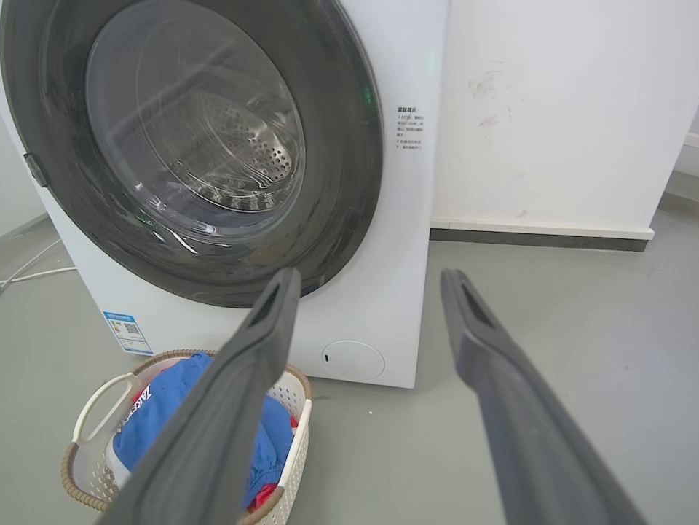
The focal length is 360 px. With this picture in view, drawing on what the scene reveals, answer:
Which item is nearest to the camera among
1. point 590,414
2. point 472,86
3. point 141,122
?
point 141,122

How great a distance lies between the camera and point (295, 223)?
480 millimetres

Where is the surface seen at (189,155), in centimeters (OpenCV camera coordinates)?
(-23.1, -15.4, 52.5)

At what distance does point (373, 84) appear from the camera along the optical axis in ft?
1.18

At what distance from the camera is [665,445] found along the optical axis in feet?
1.88

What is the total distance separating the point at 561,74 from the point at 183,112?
85.8 centimetres

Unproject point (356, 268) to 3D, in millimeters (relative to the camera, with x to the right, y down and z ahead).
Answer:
(9, 9, 527)

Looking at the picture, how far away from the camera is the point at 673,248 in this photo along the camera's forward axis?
104.9 cm

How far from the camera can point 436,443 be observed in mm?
613

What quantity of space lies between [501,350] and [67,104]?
0.60 metres

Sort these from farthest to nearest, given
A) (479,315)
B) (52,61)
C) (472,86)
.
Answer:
1. (472,86)
2. (52,61)
3. (479,315)

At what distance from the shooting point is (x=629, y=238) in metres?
1.02

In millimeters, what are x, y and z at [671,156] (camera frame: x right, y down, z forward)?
(846, -279, 891)

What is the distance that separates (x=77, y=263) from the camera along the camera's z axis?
0.64 metres

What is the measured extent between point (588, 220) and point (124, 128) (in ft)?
3.75

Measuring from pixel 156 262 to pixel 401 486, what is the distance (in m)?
0.52

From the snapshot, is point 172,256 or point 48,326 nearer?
point 172,256

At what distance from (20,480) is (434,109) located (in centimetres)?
85.2

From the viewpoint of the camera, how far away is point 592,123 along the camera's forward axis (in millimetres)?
886

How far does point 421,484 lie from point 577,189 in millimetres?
874

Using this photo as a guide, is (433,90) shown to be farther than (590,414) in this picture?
No

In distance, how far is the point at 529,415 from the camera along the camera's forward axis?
66mm

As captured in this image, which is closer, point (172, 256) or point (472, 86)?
point (172, 256)
